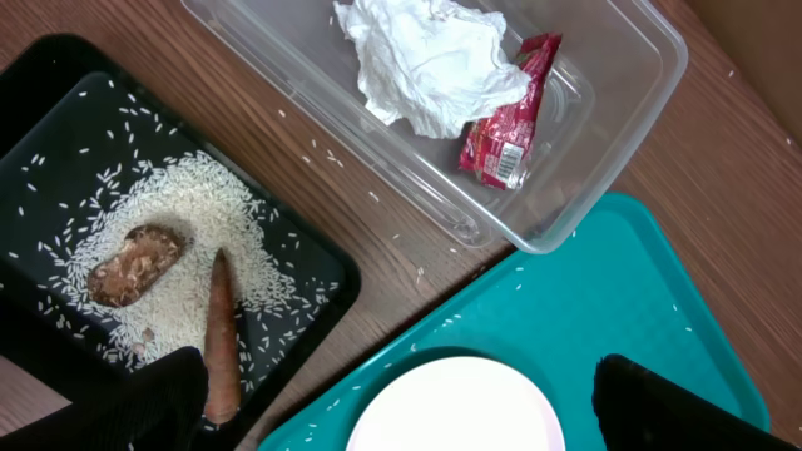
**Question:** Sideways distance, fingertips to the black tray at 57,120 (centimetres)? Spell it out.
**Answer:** left: twenty-five centimetres

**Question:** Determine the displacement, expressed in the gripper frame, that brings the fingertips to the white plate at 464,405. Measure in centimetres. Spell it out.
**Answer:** right: five centimetres, down: twenty-one centimetres and forward: seventeen centimetres

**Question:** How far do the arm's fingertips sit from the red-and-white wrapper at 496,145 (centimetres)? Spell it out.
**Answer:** twenty-seven centimetres

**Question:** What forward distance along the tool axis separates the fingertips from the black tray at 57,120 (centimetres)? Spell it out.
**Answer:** twenty-two centimetres

